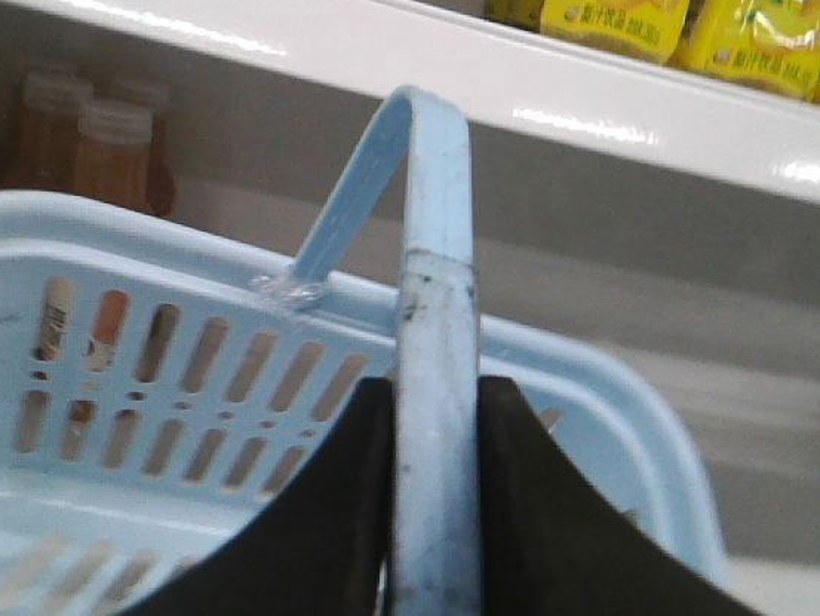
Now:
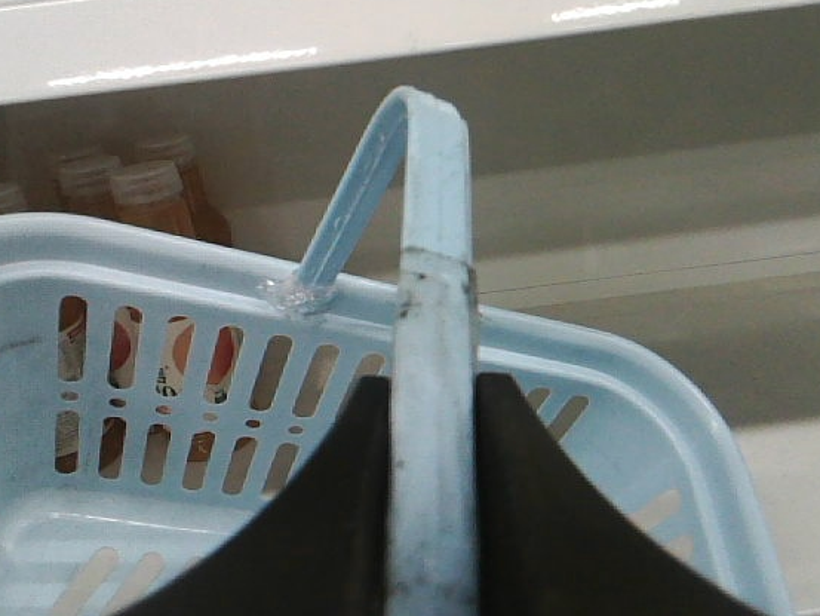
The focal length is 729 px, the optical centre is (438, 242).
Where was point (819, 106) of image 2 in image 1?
[742, 266]
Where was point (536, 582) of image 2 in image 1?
on the gripper
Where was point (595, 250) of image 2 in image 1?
hidden
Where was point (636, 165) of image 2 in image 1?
[572, 263]
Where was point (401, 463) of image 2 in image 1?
moved
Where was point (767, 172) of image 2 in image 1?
[680, 309]
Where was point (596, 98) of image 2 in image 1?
[558, 191]
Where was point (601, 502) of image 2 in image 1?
on the gripper
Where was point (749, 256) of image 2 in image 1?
hidden
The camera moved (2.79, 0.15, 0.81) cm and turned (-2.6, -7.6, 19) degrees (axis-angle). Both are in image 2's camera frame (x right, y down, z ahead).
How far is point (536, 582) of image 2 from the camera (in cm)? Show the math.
In image 1: it moves with the camera, so can't triangulate
Depth by eye ≈ 7.0 cm
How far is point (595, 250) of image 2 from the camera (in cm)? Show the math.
In image 1: hidden, so can't triangulate
Depth by eye ≈ 63.3 cm
